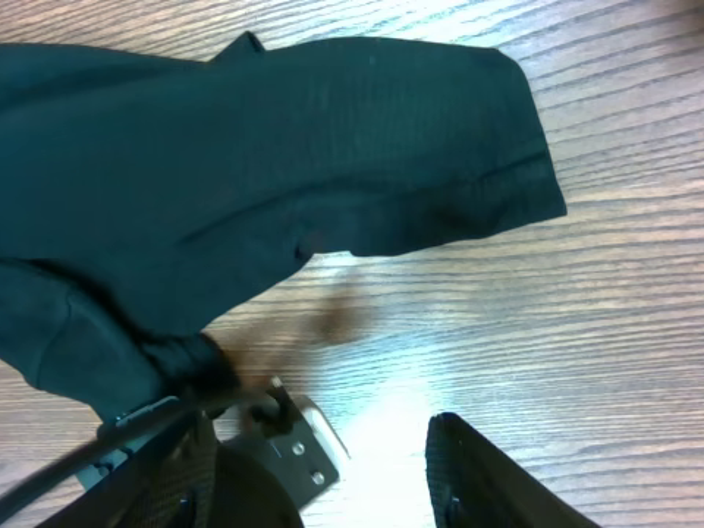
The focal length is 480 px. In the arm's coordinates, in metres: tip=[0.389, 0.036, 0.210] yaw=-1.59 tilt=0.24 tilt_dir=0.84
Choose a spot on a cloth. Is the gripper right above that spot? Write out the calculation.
Cloth: pixel (99, 188)
Spot straight below the gripper: (384, 227)
Error right in the picture ≈ -0.191 m
Error up in the picture ≈ 0.021 m
Picture right, in the arm's axes = (cos(yaw), sin(yaw)) = (cos(-1.59), sin(-1.59)) = (-0.019, -1.000)
Picture up, in the arm's axes = (-sin(yaw), cos(yaw)) = (1.000, -0.019)
Move = error right × picture right + error up × picture up = -0.191 × (-0.019, -1.000) + 0.021 × (1.000, -0.019) = (0.025, 0.191) m
Goal = tip + move = (0.389, 0.036) + (0.025, 0.191) = (0.414, 0.227) m
Length of the move = √(0.025² + 0.191²) = 0.193 m
Lined up (within 0.02 m)? 0.193 ≥ 0.02, so no
